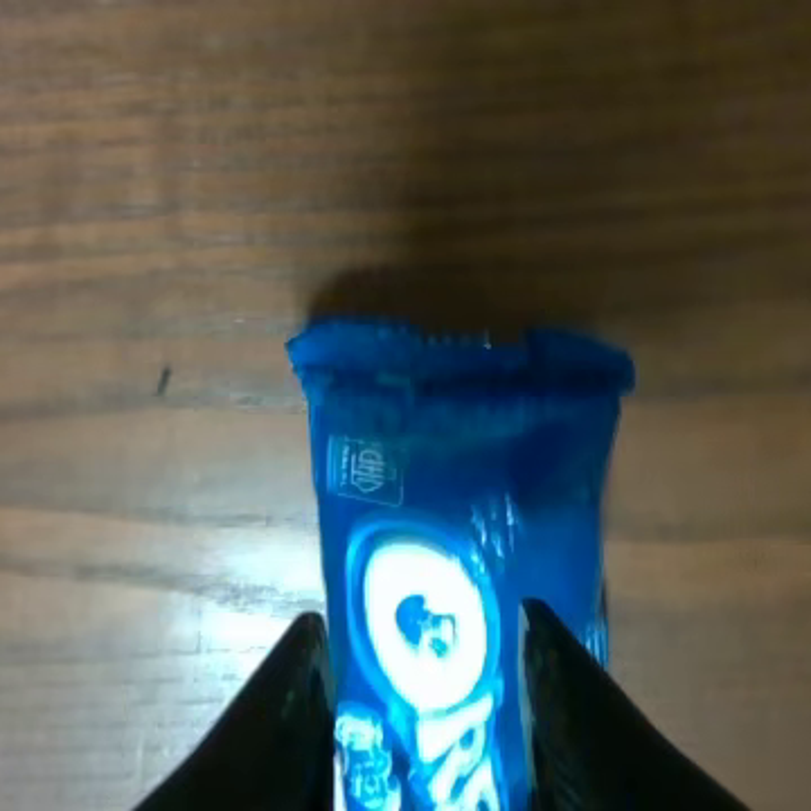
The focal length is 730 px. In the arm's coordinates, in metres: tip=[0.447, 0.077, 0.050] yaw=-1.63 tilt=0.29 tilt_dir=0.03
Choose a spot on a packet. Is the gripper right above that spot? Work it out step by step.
Packet: at (462, 426)
Going straight down, the gripper lands at: (405, 621)
Error right in the picture ≈ 0.009 m
Error up in the picture ≈ 0.029 m
Picture right, in the arm's axes = (cos(yaw), sin(yaw)) = (cos(-1.63), sin(-1.63)) = (-0.059, -0.998)
Picture up, in the arm's axes = (-sin(yaw), cos(yaw)) = (0.998, -0.059)
Move = error right × picture right + error up × picture up = 0.009 × (-0.059, -0.998) + 0.029 × (0.998, -0.059) = (0.028, -0.011) m
Target = tip + move = (0.447, 0.077) + (0.028, -0.011) = (0.475, 0.066) m
Distance to move = √(0.028² + (-0.011)²) = 0.030 m
Lined up (within 0.02 m)? 0.030 ≥ 0.02, so no
